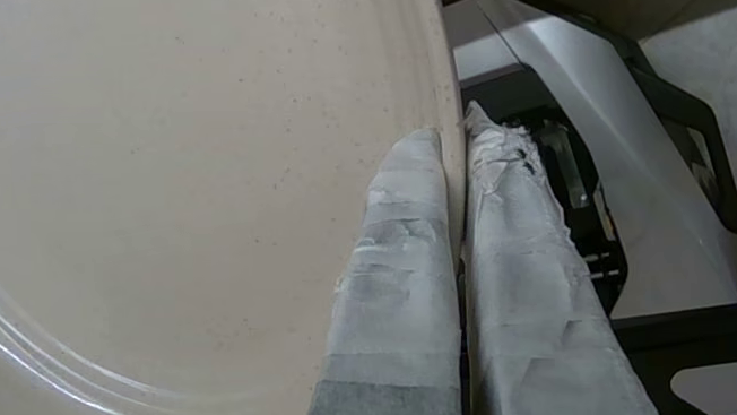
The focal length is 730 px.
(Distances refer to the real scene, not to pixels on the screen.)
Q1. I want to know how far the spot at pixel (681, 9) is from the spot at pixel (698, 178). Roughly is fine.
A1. About 0.25 meters.

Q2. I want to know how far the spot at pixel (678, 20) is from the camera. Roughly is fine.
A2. It's about 0.93 meters away.

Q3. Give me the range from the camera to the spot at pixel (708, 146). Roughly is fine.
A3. Around 0.80 meters.

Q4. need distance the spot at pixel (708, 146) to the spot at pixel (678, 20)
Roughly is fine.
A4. About 0.22 meters.

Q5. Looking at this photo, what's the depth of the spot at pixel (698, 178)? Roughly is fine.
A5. Estimated at 0.81 meters.

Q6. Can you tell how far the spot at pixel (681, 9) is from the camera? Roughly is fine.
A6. Around 0.92 meters.

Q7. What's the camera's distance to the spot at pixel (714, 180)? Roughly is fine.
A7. Maybe 0.81 meters.

